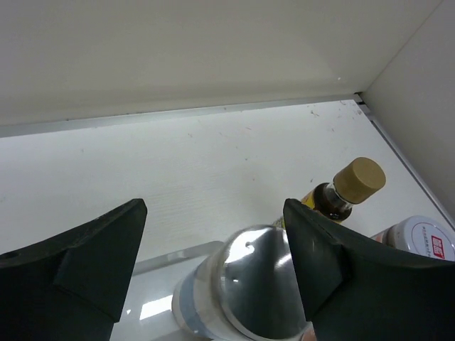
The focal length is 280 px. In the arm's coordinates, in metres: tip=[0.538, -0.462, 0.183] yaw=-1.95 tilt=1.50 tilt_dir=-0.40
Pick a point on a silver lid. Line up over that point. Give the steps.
Silver lid: pixel (254, 283)
Spot straight below the gripper: (176, 279)
Gap right in the image ≈ 0.023 m
Gap up in the image ≈ -0.038 m
Image right, in the arm's axes = (cos(yaw), sin(yaw)) = (cos(-1.95), sin(-1.95)) = (-0.370, -0.929)
Image up, in the arm's axes = (-sin(yaw), cos(yaw)) = (0.929, -0.370)
Move = gap right * image right + gap up * image up = 0.023 * (-0.370, -0.929) + (-0.038) * (0.929, -0.370) = (-0.044, -0.007) m
Goal = tip + move = (0.538, -0.462) + (-0.044, -0.007) = (0.494, -0.469) m
Length of the move = sqrt((-0.044)^2 + (-0.007)^2) = 0.045 m
Lined up already (within 0.02 m)? 0.045 >= 0.02, so no
